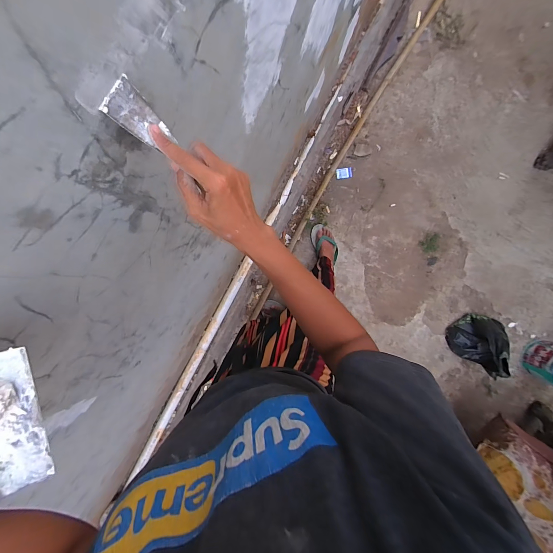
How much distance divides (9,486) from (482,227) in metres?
1.555

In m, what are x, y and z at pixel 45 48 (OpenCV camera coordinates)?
(-0.158, -0.156, 0.194)

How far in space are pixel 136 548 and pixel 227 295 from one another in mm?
1104

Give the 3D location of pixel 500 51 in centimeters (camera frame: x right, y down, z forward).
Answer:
(97.8, -98.4, 124.0)

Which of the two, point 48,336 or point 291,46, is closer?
point 48,336

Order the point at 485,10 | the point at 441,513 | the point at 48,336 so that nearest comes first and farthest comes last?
1. the point at 441,513
2. the point at 48,336
3. the point at 485,10

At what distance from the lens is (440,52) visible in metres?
1.218

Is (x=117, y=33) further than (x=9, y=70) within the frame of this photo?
Yes

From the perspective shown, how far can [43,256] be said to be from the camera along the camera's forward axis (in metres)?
0.280

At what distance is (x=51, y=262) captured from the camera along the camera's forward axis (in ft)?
0.964

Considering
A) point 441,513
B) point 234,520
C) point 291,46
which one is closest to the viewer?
point 441,513

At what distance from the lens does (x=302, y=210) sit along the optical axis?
128.5 centimetres

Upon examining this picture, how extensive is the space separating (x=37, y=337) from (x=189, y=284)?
1.437 ft

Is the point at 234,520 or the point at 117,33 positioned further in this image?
the point at 117,33

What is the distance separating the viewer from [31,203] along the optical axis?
24.1 cm

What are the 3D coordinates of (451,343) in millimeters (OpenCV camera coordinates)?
(815, 312, 1317)

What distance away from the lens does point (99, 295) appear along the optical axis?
40.3 centimetres

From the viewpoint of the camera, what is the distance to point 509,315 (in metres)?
1.328

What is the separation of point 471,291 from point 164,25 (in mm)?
1483

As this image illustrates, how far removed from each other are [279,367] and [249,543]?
1.329 feet

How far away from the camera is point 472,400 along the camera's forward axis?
134.5 cm

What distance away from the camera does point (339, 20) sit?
2.610 ft

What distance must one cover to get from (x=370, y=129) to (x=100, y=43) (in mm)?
1255
